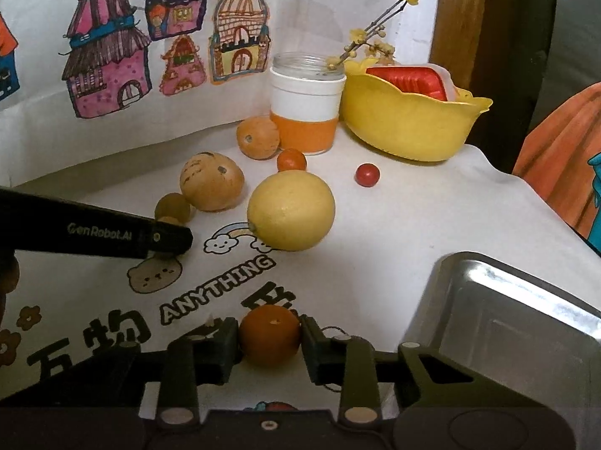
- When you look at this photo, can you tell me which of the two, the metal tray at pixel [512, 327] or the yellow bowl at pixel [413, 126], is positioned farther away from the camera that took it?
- The farther one is the yellow bowl.
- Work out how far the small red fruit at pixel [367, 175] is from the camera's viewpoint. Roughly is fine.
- I'd estimate 29 cm.
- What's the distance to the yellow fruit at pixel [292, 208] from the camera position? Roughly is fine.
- Somewhere near 20 cm.
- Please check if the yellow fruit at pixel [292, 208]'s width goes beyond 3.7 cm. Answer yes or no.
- yes
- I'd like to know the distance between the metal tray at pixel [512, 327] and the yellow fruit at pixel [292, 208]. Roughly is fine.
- They're about 19 cm apart.
